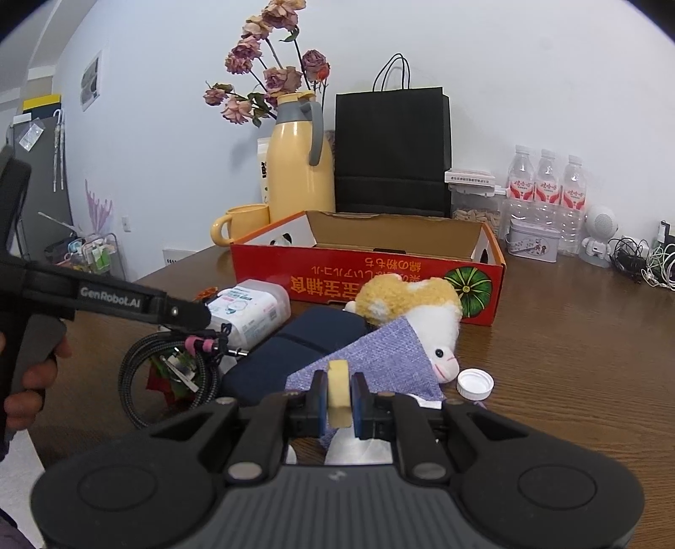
Which is the far one, the spot at [236, 266] or the spot at [376, 123]?
a. the spot at [376, 123]
b. the spot at [236, 266]
-> a. the spot at [376, 123]
i need the depth for the spot at [255, 303]
a. 72 mm
b. 145 mm
c. 292 mm
-> c. 292 mm
Please identify which of the spot at [284, 277] and the spot at [529, 131] is nearest the camera.
a. the spot at [284, 277]
b. the spot at [529, 131]
-> a. the spot at [284, 277]
How far away does the spot at [333, 210] sit from the point where this was shot?
a. 358 mm
b. 643 mm
c. 1153 mm
-> b. 643 mm
Tell me the distance from the viewpoint to the spot at [434, 96].
a. 1090 mm
b. 500 mm
-> b. 500 mm
